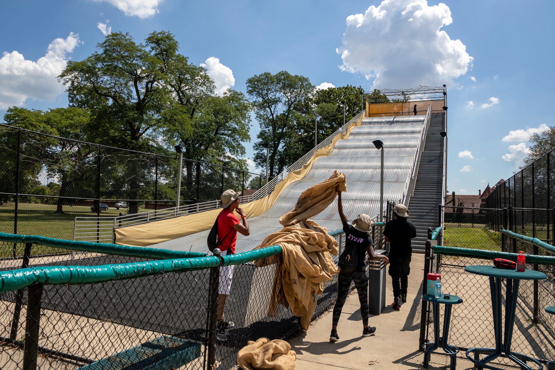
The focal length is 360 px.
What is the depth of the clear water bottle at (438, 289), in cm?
427.0
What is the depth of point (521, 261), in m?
3.889
